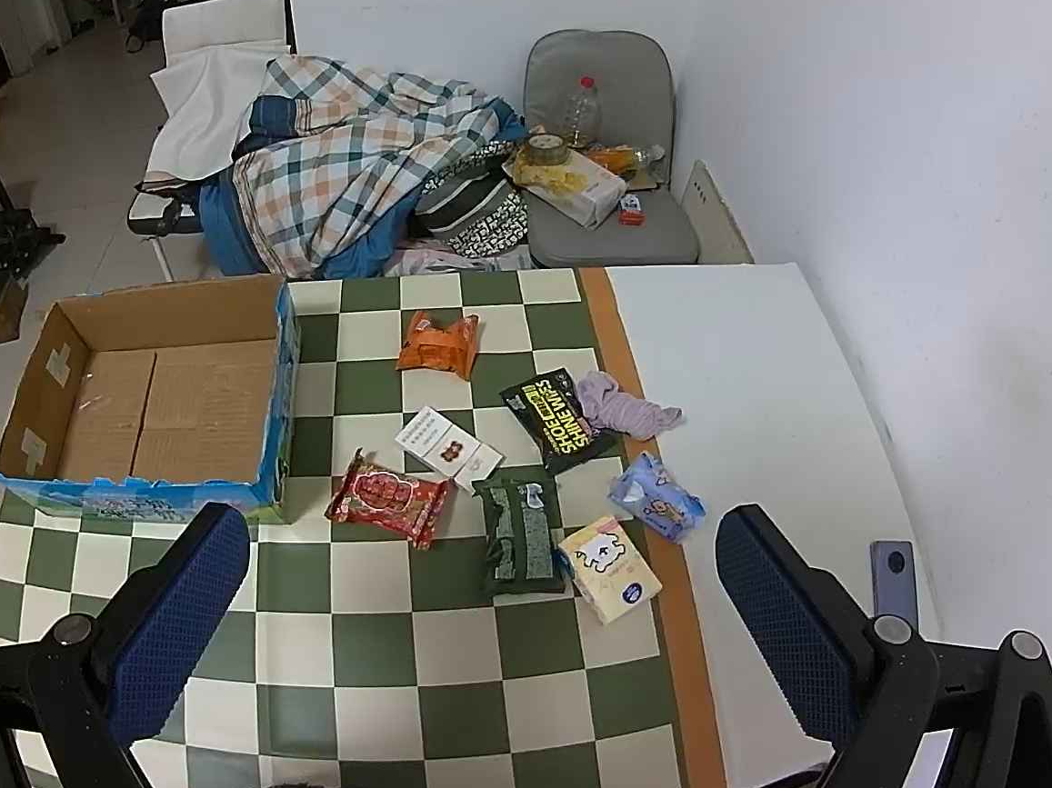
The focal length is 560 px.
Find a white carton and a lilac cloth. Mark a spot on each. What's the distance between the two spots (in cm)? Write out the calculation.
White carton: pixel (448, 449), depth ≈ 60.7 cm
Lilac cloth: pixel (624, 413), depth ≈ 60.8 cm
Offset across the image ≈ 19.8 cm
Depth offset = 60.8 - 60.7 = 0.1 cm
Distance = √(offset across the image² + depth offset²) = √(19.8² + 0.1²) = 19.8 cm
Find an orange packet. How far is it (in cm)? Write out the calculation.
Location: (439, 344)
Edges: (405, 337), (478, 349)
Apparent size = √((478 - 405)² + (349 - 337)²) = 74 px
True size ≈ 8.7 cm
Depth = focal length × true size / apparent size = 560 × 8.7 / 74 = 65.8 cm
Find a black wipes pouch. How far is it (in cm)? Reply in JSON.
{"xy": [560, 426], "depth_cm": 61.6}
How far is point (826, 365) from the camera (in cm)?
70.8
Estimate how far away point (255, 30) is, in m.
1.27
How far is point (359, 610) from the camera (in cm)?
50.2
